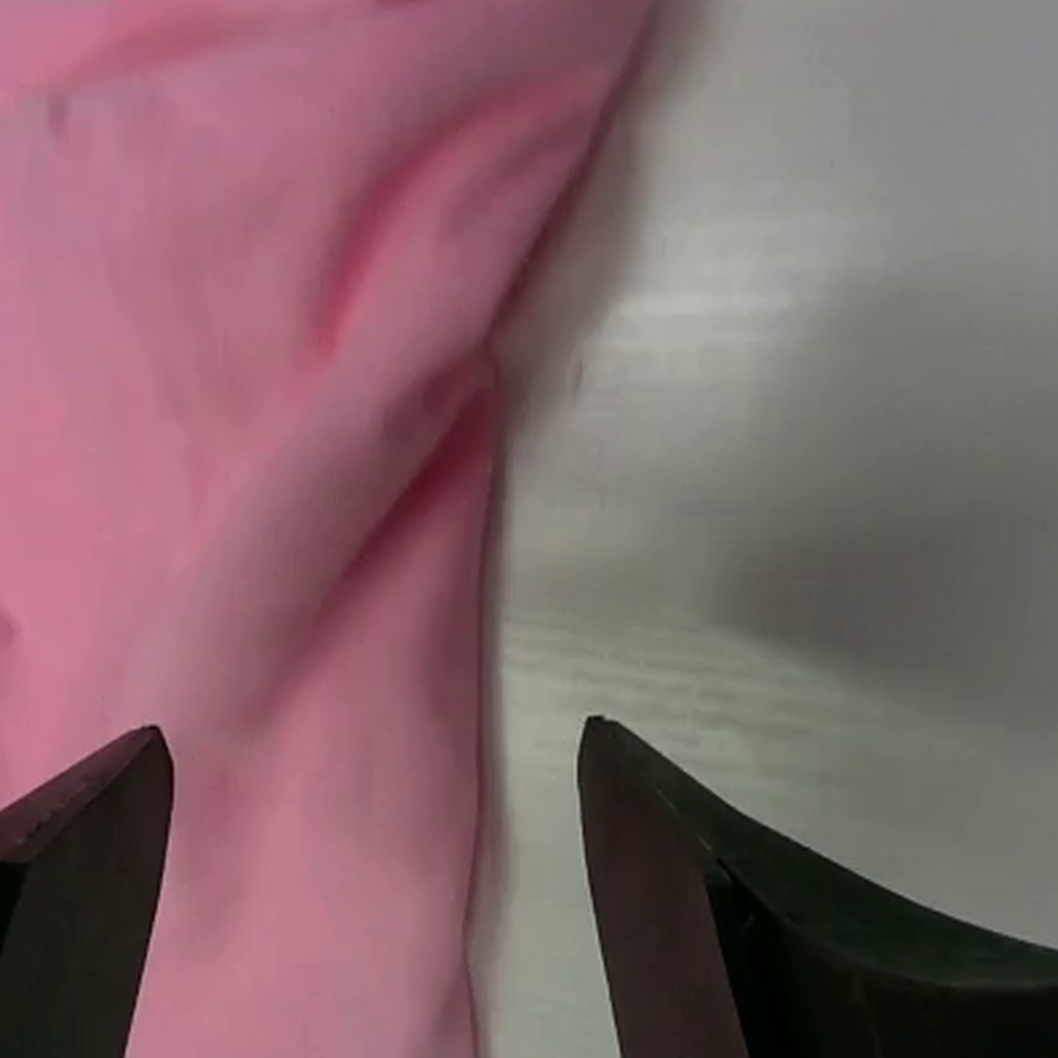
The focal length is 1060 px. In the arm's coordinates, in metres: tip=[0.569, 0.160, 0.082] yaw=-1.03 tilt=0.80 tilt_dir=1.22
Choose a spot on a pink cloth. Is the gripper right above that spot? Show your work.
Pink cloth: at (52, 327)
Where the gripper would land: (522, 656)
Gap right in the image ~ -0.098 m
Gap up in the image ~ 0.056 m
Image right, in the arm's axes = (cos(yaw), sin(yaw)) = (cos(-1.03), sin(-1.03)) = (0.515, -0.857)
Image up, in the arm's axes = (-sin(yaw), cos(yaw)) = (0.857, 0.515)
Move = gap right * image right + gap up * image up = -0.098 * (0.515, -0.857) + 0.056 * (0.857, 0.515) = (-0.002, 0.113) m
Goal = tip + move = (0.569, 0.160) + (-0.002, 0.113) = (0.567, 0.273) m
Distance to move = sqrt((-0.002)**2 + 0.113**2) = 0.113 m
Lined up (within 0.02 m)? 0.113 >= 0.02, so no
